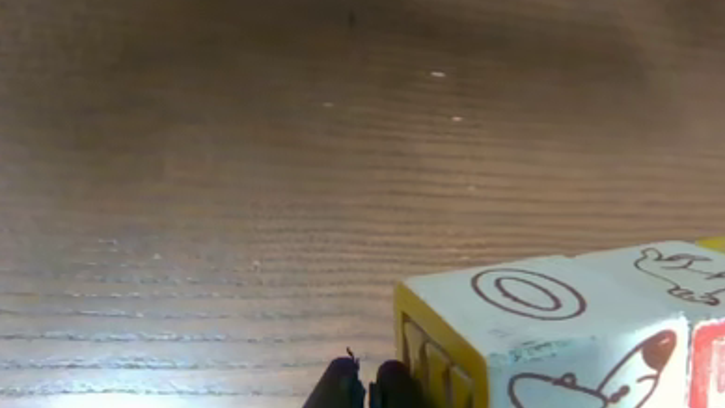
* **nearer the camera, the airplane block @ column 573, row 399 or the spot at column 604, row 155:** the airplane block @ column 573, row 399
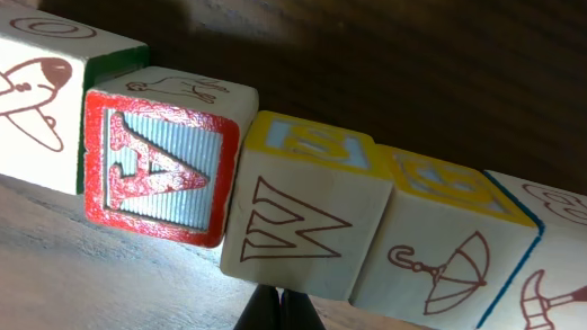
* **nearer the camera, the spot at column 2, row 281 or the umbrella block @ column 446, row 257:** the umbrella block @ column 446, row 257
